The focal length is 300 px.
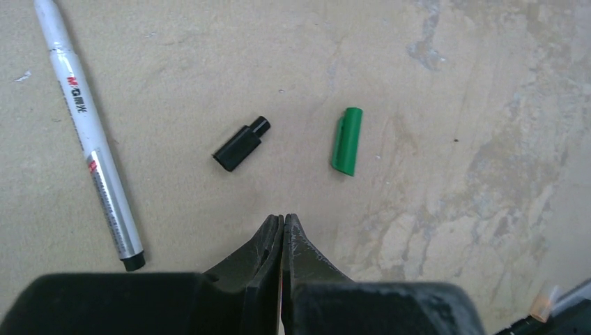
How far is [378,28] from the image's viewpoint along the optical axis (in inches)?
7.91

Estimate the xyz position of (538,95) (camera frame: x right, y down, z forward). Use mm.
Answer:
(225, -71, 279)

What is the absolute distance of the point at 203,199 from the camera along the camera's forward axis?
159mm

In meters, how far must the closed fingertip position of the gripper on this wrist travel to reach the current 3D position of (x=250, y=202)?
0.03

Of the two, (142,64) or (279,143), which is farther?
(279,143)

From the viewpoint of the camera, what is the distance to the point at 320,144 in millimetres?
186

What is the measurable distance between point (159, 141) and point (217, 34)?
64 mm

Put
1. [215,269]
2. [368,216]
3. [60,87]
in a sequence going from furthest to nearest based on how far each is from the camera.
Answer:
1. [368,216]
2. [60,87]
3. [215,269]

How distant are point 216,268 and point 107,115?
10.3cm

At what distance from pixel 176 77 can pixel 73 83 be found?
4.3 cm

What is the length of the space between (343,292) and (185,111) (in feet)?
0.47

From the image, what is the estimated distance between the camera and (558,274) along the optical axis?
0.31 m

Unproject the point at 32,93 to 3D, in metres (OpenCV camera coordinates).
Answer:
(-0.115, -0.033, 0.128)

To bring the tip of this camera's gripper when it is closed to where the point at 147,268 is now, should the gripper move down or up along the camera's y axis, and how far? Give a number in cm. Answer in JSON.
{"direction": "down", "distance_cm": 2.5}

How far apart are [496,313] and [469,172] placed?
13.5cm

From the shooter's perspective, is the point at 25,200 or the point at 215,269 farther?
the point at 25,200

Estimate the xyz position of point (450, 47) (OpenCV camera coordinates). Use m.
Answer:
(0.116, -0.095, 0.230)

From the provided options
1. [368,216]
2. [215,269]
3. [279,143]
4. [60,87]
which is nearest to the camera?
[215,269]

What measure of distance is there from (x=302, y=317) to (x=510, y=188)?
303mm

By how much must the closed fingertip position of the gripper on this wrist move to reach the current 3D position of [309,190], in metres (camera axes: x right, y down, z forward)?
(0.013, -0.011, 0.036)

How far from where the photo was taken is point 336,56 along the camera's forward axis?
7.41 inches

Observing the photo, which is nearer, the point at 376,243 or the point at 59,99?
the point at 59,99

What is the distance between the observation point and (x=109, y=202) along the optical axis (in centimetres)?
13.3

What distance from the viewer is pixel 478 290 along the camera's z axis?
256 millimetres

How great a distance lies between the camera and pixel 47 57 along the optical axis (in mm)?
129

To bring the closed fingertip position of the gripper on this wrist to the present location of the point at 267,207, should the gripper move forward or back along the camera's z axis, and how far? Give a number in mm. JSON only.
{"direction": "forward", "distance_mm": 26}

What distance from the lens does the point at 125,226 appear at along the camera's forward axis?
0.447ft
